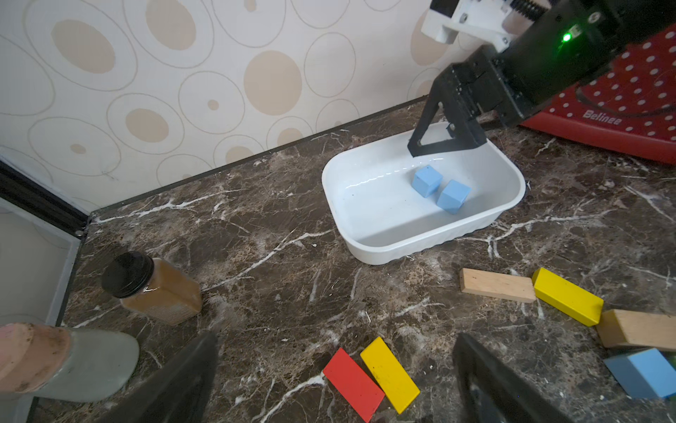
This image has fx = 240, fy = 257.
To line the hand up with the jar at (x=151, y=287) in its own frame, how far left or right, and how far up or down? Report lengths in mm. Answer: 190 mm left, 88 mm down
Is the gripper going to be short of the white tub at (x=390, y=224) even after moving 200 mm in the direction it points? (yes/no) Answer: yes
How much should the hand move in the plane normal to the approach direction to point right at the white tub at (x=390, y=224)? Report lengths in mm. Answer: 82 mm right, 87 mm down
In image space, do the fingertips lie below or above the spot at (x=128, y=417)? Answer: above
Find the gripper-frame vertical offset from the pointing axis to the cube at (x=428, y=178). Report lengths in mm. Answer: 32 mm down
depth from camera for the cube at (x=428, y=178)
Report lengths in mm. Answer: 354 mm
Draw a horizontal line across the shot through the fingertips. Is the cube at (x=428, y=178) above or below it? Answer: above
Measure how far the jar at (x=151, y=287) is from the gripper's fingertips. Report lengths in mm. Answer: 242 mm
